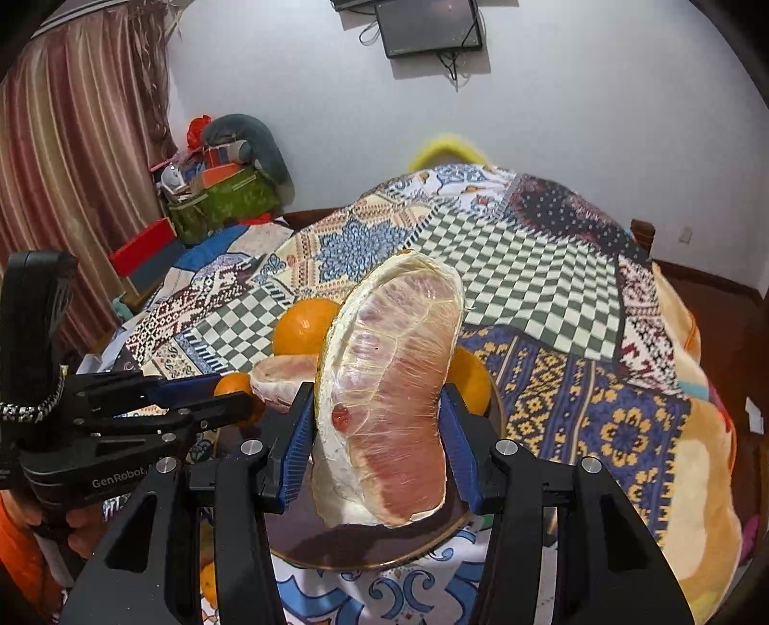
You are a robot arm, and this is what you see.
- estimated width of the large pomelo wedge (m): 0.047
- the large pomelo wedge camera depth (m): 0.104
